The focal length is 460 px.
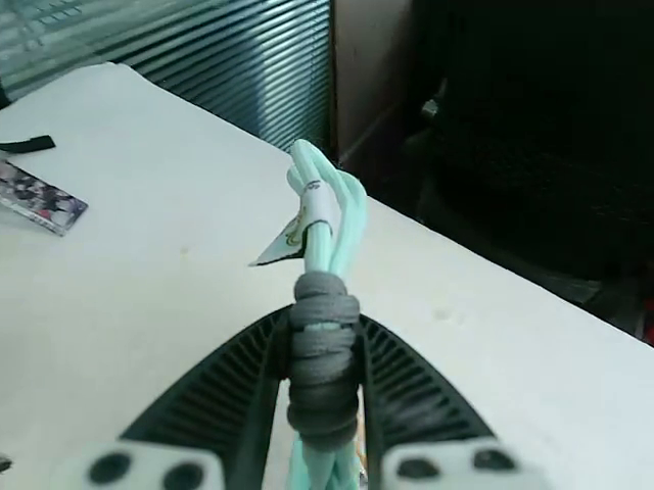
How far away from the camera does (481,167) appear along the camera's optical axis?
32.81 inches

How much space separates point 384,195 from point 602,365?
1.151 meters

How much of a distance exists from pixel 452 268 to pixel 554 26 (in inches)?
15.16

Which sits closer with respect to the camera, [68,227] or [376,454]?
[376,454]

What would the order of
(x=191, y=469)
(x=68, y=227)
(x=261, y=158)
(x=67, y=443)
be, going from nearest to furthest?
(x=191, y=469), (x=67, y=443), (x=68, y=227), (x=261, y=158)

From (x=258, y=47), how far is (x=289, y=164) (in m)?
0.474

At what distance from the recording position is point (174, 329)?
17.34 inches

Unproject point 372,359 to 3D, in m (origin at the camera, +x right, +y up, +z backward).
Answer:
(0.008, -0.027, -0.110)

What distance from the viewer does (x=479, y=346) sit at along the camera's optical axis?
467 mm

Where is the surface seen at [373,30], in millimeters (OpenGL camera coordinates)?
(92, 545, -1170)

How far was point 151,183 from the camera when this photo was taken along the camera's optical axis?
55.1 centimetres

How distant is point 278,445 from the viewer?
38.2cm

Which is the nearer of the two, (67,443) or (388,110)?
(67,443)

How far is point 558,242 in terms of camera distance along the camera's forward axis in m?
0.829

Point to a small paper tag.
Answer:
(281, 246)

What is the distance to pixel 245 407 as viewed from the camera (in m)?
0.092

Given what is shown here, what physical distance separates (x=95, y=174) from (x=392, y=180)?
3.910 ft

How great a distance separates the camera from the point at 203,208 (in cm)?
54.0
